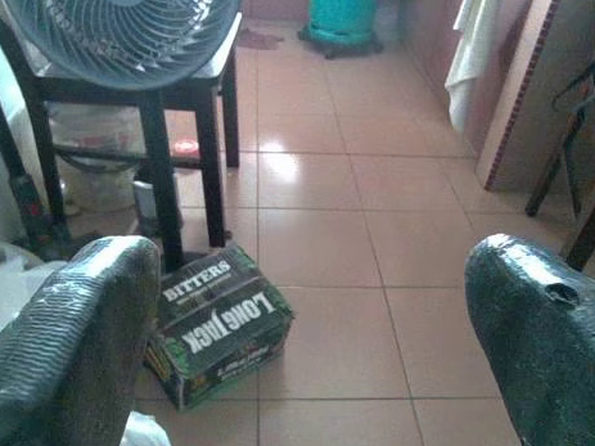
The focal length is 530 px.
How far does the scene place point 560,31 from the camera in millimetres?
1210

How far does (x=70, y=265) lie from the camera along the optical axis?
8.1cm

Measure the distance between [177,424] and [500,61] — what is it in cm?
119.1

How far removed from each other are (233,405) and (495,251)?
89.0 cm

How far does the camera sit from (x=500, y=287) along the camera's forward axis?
88 millimetres

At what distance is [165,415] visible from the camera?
0.892m

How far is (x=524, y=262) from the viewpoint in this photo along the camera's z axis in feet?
0.283

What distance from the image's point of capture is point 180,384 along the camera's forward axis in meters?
0.834

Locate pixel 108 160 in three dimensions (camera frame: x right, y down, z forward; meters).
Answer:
(-0.401, -0.134, 1.107)

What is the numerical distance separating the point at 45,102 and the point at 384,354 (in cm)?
82.2

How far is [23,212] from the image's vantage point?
3.563ft

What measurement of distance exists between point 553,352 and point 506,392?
0.054ft

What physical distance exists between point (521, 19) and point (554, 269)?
1.413 m

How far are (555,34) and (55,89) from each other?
108.6cm

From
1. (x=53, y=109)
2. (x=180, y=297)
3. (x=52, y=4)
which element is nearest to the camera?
(x=52, y=4)

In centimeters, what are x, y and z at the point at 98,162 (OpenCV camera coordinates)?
(-44.2, -13.5, 115.4)

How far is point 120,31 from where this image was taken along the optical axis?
0.571 meters

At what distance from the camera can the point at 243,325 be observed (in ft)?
2.900

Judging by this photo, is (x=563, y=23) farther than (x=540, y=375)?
Yes

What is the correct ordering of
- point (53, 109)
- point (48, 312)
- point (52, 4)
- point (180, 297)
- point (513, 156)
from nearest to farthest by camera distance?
point (48, 312) → point (52, 4) → point (180, 297) → point (53, 109) → point (513, 156)

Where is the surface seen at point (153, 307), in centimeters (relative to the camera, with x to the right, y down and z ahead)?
(-2.7, 1.6, 9.8)

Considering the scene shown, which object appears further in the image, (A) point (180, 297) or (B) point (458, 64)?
(B) point (458, 64)

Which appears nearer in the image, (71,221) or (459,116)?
(71,221)
